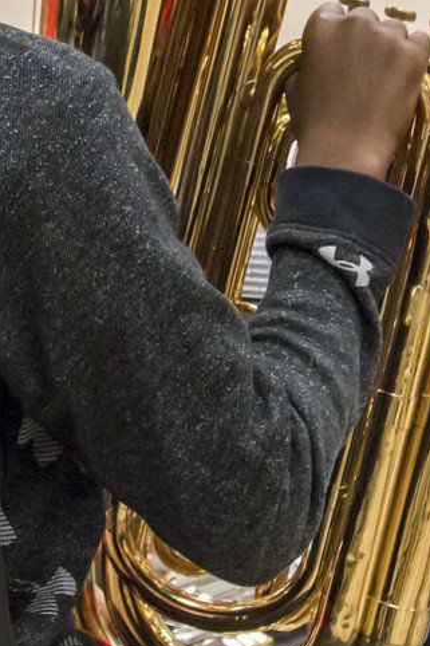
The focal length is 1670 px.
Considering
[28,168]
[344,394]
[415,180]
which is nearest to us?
[28,168]

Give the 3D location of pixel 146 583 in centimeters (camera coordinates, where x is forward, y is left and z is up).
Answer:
(106, 4, -16)

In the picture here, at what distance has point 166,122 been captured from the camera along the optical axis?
1.09 metres

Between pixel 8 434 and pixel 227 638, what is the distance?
40 cm

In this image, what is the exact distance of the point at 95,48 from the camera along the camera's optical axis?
1098 mm

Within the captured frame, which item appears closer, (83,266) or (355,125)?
(83,266)

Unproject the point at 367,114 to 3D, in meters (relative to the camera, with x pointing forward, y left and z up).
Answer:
(0.91, -0.08, 0.11)

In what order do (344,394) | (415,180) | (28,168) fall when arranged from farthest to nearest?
(415,180), (344,394), (28,168)

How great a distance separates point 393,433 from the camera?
1030mm

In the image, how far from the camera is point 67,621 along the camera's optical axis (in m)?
0.83

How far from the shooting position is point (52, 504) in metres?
0.80

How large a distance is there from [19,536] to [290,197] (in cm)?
23

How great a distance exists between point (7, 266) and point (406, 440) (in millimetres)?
391

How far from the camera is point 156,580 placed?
1.06 m

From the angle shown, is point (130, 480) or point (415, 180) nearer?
point (130, 480)

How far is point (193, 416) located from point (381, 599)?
349mm

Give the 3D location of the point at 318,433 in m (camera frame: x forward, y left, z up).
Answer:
(0.79, -0.05, -0.05)

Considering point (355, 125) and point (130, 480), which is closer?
point (130, 480)

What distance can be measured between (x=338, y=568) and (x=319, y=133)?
11.3 inches

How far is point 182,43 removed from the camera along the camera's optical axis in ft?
3.58

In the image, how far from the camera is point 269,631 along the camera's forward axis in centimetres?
109

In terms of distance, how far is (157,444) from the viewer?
28.8 inches

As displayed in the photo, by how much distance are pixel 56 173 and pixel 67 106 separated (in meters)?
0.03
